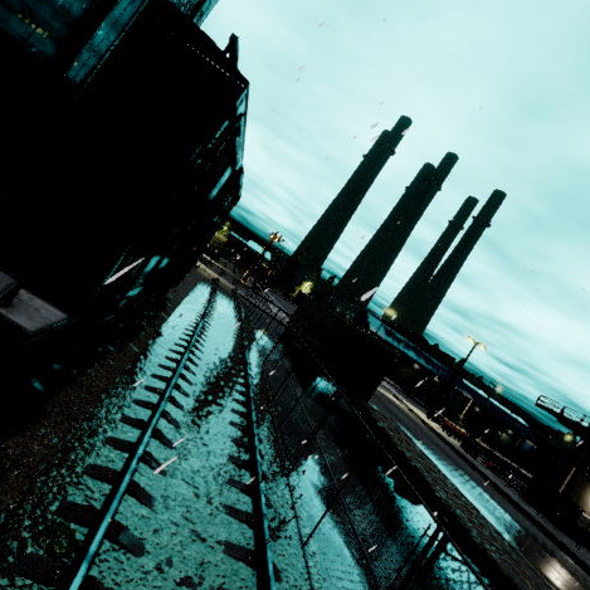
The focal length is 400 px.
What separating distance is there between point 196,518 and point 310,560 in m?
2.17

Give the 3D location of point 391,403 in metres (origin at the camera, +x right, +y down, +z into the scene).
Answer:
(9.22, 10.17, 39.46)

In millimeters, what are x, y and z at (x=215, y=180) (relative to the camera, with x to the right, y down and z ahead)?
(-1491, -2169, 7414)

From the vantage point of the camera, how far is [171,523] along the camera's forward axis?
204 inches

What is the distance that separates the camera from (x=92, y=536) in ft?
13.4

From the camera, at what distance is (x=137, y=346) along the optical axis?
9948mm

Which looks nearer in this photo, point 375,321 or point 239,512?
point 239,512

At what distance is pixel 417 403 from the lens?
214 feet

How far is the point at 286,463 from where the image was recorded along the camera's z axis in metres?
9.34

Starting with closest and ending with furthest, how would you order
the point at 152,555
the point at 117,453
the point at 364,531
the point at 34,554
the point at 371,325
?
1. the point at 34,554
2. the point at 152,555
3. the point at 117,453
4. the point at 364,531
5. the point at 371,325

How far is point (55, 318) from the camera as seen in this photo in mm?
4307

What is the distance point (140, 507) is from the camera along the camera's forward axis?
199 inches

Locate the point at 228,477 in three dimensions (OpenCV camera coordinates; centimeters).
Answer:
(-113, 305, 703)

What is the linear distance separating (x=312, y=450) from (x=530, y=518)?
22782mm

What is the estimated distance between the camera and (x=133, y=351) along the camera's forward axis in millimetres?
9516

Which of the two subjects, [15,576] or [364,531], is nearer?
[15,576]

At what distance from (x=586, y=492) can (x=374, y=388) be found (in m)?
29.9

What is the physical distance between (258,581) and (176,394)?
4288mm

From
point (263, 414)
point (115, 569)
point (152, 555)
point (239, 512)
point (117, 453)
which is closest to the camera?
point (115, 569)

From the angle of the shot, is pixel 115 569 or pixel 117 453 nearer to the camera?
pixel 115 569

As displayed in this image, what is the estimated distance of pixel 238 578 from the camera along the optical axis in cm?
512

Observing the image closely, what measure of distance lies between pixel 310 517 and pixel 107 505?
4463 millimetres

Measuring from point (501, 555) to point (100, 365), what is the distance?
880cm
